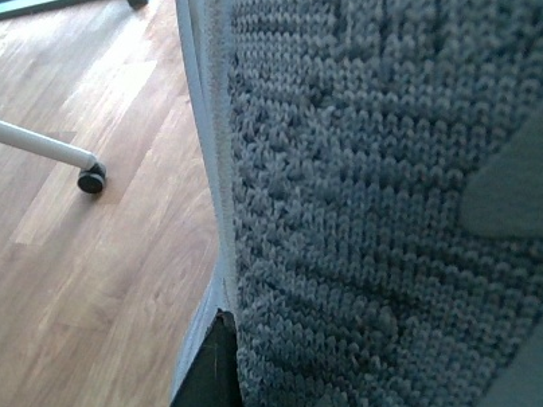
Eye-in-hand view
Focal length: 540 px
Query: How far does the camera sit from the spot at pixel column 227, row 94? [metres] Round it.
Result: 0.08 metres from the camera.
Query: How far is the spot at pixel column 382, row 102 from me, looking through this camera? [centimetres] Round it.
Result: I'd say 6 centimetres.
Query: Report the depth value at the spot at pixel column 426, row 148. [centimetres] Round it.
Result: Close to 6 centimetres.
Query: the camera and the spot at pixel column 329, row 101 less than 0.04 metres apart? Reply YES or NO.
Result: NO
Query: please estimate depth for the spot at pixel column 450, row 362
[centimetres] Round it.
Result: I'd say 6 centimetres.
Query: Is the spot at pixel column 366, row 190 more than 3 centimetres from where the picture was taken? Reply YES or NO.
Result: YES
